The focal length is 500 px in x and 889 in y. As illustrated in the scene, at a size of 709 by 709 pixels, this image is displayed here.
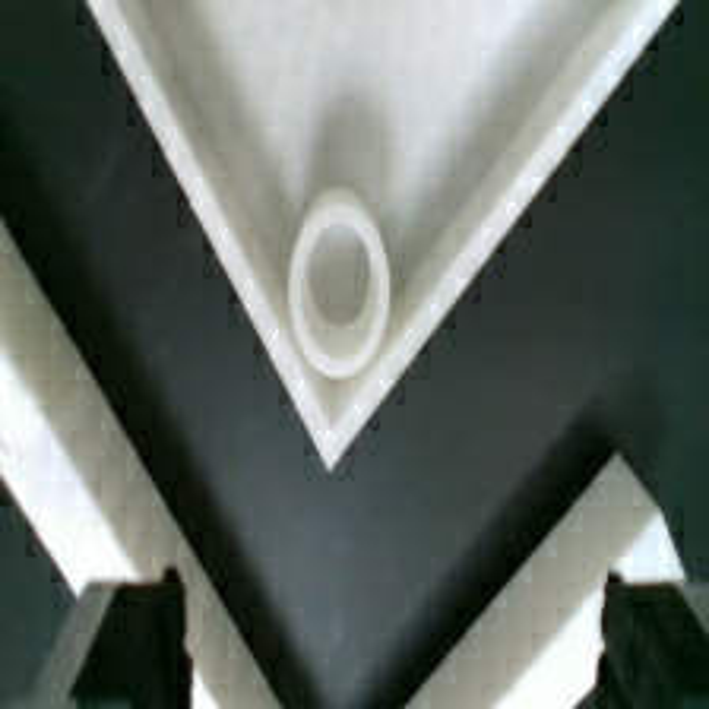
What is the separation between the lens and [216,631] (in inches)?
7.31

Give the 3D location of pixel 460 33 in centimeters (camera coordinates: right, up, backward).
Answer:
(3.5, 6.1, -17.3)

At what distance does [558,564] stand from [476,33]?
0.117 metres

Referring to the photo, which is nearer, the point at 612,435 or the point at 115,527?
the point at 115,527

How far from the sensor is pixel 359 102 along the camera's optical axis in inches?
6.93

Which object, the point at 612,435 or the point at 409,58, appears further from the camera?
the point at 612,435

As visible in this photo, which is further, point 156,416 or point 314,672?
point 314,672

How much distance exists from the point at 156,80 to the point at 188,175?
0.68 inches

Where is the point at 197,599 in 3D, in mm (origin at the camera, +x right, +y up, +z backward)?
(-59, -52, -184)

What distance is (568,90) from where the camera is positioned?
6.36 inches

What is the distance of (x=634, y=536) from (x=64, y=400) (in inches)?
7.92

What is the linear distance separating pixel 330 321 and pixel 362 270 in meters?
0.016

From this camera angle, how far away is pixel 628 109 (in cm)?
18.2

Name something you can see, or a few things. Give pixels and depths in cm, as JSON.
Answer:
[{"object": "wide white rimmed plastic panel", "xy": [349, 99], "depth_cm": 17.6}]

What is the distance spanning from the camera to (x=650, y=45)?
179 mm

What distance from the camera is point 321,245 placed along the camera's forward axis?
0.184m

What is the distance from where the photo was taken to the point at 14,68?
17.1 cm

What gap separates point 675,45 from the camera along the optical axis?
0.588 ft
